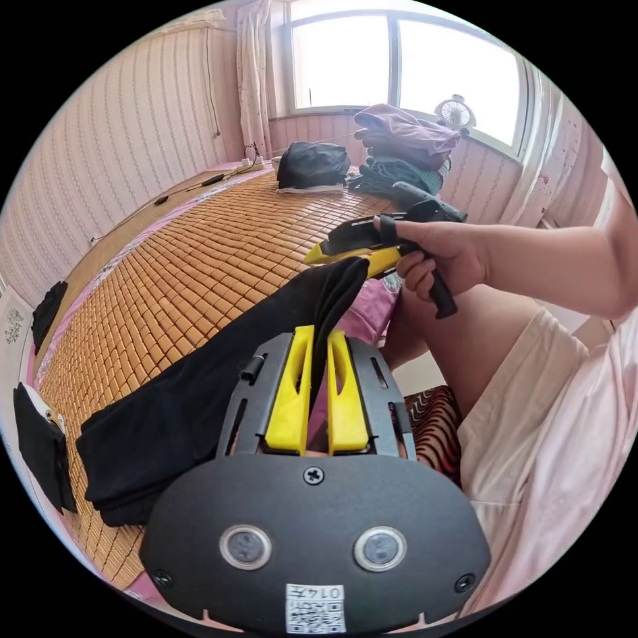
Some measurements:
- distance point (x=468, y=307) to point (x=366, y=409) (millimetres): 264
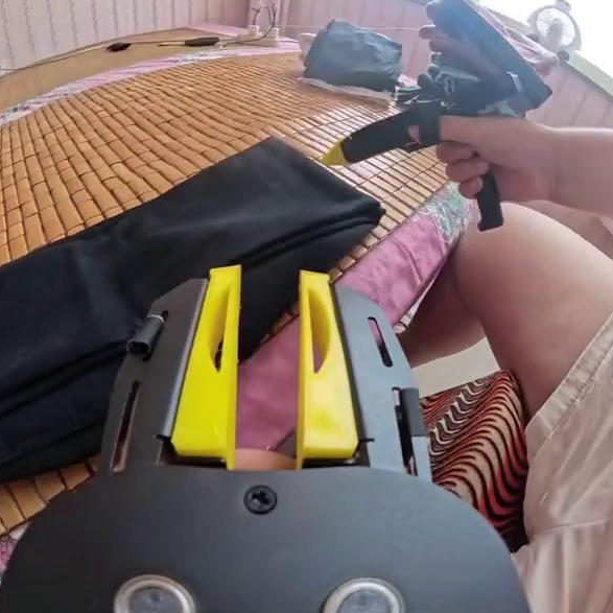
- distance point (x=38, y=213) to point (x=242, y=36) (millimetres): 1323
